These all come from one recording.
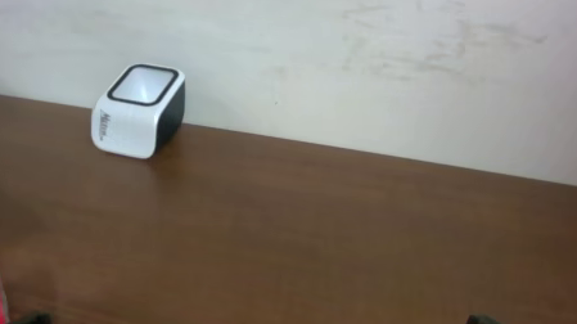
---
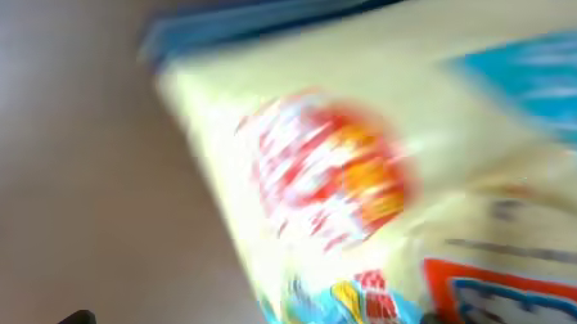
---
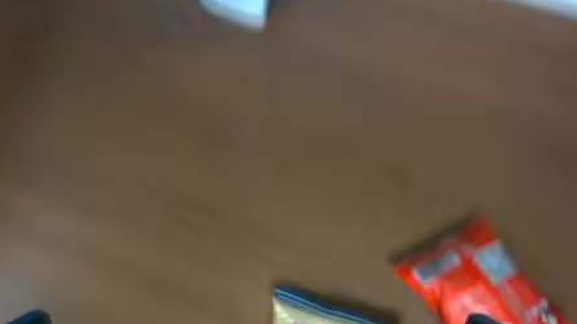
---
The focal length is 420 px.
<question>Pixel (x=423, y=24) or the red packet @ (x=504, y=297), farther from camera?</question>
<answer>Pixel (x=423, y=24)</answer>
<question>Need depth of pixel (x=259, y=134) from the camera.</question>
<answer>47.3 cm</answer>
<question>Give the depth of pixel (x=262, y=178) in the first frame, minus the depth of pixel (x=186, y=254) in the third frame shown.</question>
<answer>8.7 cm</answer>
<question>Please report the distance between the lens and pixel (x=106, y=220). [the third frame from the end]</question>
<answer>39.8 cm</answer>
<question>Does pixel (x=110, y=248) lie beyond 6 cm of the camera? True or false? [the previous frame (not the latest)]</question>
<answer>True</answer>
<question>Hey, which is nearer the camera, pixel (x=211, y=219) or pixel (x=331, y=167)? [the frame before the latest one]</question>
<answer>Pixel (x=331, y=167)</answer>
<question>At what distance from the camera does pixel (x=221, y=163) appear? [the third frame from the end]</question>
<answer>53.9 cm</answer>
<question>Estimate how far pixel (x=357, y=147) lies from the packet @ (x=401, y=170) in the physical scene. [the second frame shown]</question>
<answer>1.0 cm</answer>
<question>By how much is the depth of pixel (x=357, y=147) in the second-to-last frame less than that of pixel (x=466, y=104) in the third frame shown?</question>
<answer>40.0 cm</answer>
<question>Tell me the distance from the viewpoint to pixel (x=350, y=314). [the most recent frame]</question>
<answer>41.8 cm</answer>
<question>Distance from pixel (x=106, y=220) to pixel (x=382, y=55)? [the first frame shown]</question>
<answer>40.1 cm</answer>
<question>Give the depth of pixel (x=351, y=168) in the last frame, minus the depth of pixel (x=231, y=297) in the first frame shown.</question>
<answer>13.4 cm</answer>
